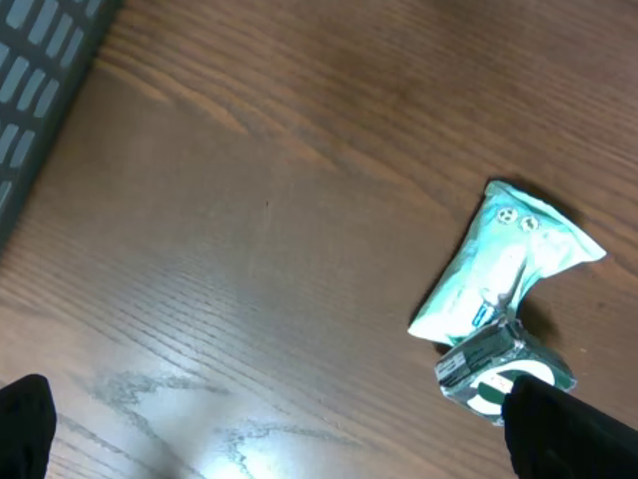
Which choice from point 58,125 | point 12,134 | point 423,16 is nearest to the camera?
point 12,134

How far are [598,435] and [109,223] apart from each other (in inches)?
12.77

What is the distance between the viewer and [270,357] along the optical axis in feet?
1.121

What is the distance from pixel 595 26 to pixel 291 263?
0.916 ft

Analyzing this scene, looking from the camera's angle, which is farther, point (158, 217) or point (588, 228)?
point (588, 228)

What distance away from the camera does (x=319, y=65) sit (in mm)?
339

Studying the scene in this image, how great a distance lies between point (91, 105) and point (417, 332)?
290 mm

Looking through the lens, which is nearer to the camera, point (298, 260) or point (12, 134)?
point (12, 134)

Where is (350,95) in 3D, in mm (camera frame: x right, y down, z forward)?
(22, -104, 341)

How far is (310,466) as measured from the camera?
34.7cm

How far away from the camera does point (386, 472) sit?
1.154ft

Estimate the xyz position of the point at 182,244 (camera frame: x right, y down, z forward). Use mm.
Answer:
(-100, 4, 334)

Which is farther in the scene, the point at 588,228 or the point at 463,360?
the point at 588,228

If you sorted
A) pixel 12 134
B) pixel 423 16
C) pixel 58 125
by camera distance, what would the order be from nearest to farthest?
pixel 12 134 → pixel 58 125 → pixel 423 16

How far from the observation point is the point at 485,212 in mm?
338

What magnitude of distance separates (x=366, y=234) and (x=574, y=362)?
18.1 centimetres

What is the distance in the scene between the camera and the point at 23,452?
8.3cm

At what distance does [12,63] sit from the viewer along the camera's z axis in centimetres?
22.3

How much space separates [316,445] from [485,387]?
128mm

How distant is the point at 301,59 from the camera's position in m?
0.337

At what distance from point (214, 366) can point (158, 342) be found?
0.148 feet

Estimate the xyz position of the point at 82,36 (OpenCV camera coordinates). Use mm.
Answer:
(-152, -131, 285)

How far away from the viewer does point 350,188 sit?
1.125 ft
